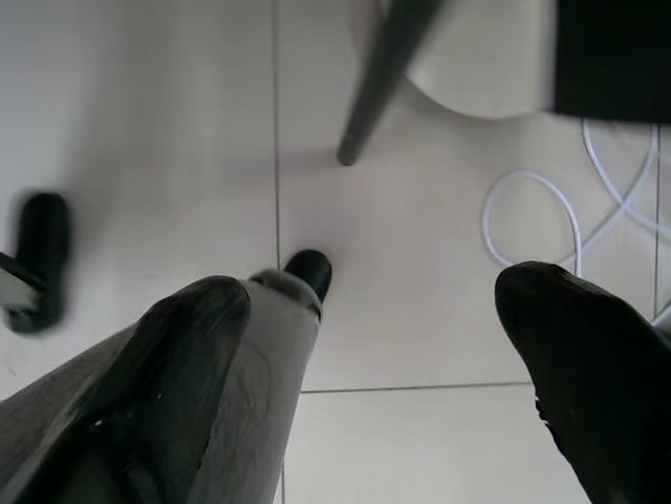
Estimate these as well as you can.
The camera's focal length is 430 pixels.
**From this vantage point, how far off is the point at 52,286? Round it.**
roughly 55 cm

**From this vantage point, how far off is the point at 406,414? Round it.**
roughly 61 cm

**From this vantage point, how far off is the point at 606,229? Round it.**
roughly 61 cm

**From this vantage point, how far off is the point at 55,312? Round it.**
roughly 56 cm

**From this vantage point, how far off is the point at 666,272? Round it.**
roughly 61 cm

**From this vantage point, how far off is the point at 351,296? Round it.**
roughly 59 cm

